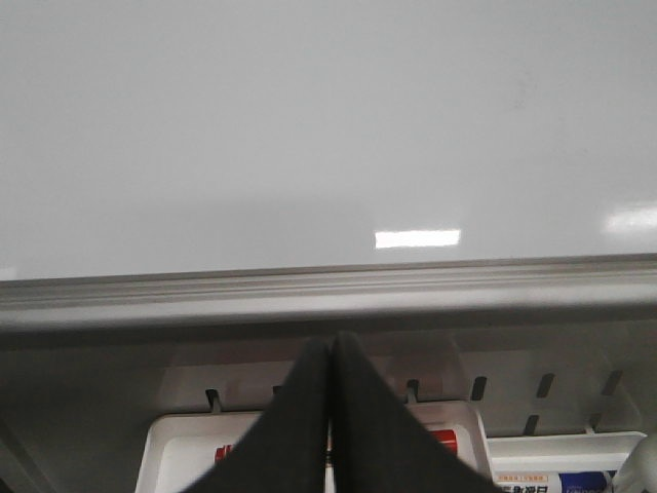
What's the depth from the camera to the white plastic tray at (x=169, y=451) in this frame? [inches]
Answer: Roughly 12.2 inches
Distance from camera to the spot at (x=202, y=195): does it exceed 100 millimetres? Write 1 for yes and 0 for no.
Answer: 1
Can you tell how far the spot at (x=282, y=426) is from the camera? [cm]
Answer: Roughly 7.6 centimetres
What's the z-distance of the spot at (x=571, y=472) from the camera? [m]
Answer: Roughly 0.336 metres
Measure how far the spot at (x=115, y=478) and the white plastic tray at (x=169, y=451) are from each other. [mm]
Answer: Roughly 95 millimetres
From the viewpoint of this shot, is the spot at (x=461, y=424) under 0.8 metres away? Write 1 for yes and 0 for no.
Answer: 1
